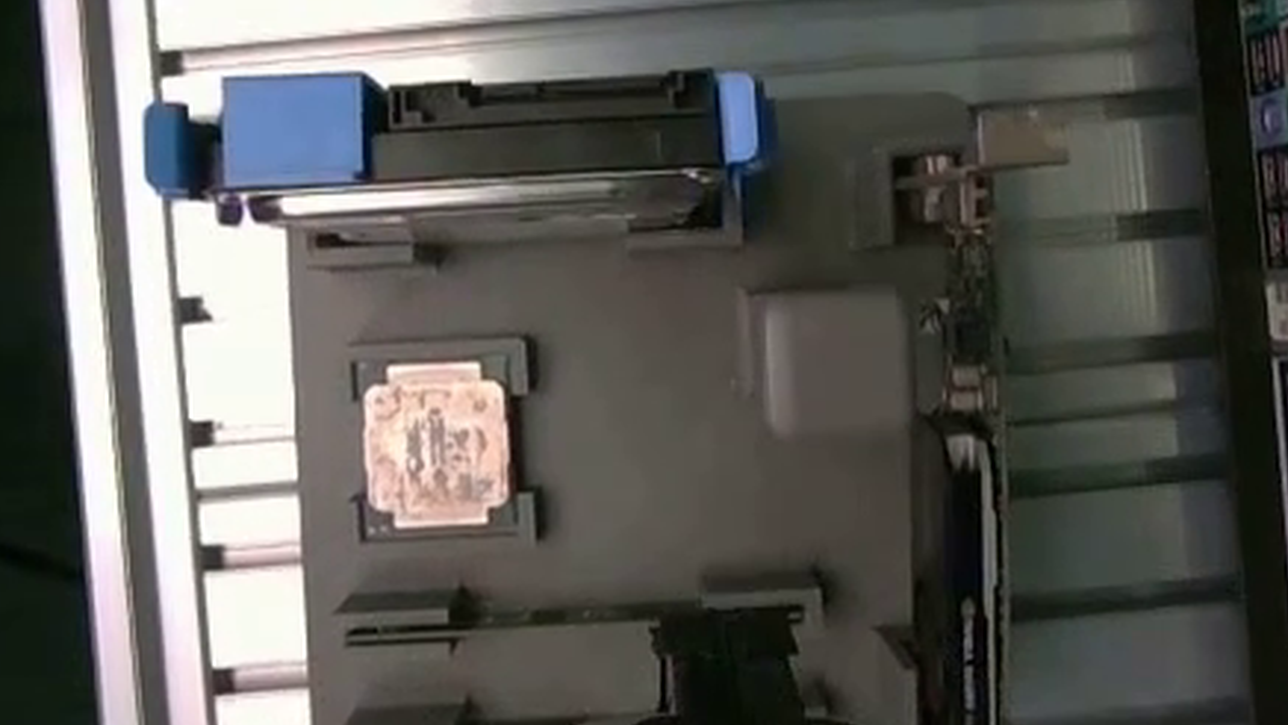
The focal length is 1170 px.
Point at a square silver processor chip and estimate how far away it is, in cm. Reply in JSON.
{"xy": [434, 414], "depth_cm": 34.9}
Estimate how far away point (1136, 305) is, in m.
0.374
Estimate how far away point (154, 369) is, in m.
0.370
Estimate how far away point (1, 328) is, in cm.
119.6
